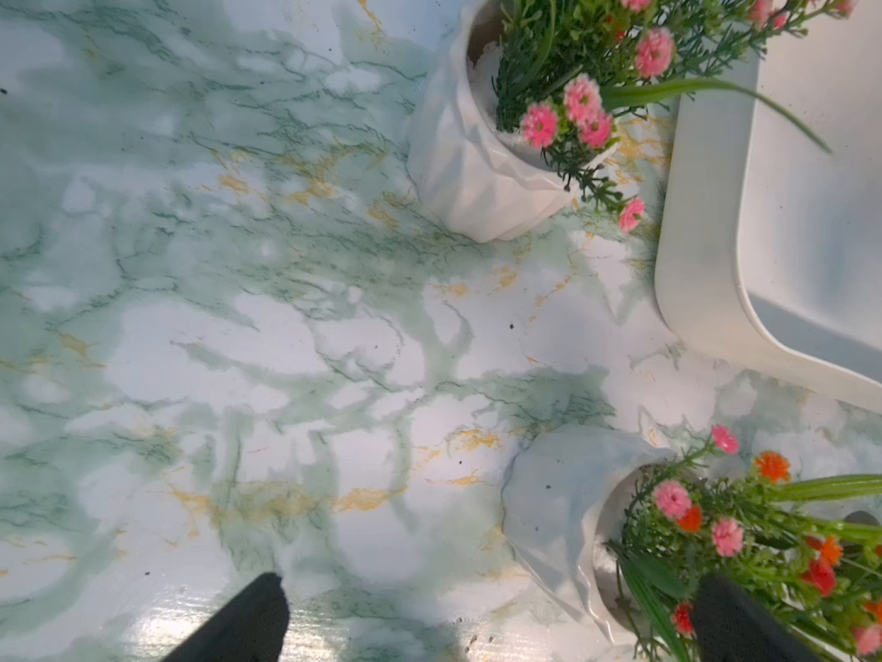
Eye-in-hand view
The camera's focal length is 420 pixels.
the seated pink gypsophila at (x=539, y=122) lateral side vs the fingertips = right
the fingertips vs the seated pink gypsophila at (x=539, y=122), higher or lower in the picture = lower
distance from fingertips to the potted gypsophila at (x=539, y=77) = 15.5 cm
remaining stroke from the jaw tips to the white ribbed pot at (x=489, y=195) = 14.5 cm
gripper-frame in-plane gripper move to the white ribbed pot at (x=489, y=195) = right by 0.3 cm; up by 6.2 cm
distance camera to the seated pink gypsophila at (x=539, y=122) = 11.7 cm
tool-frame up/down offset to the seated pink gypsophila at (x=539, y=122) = up by 8.9 cm
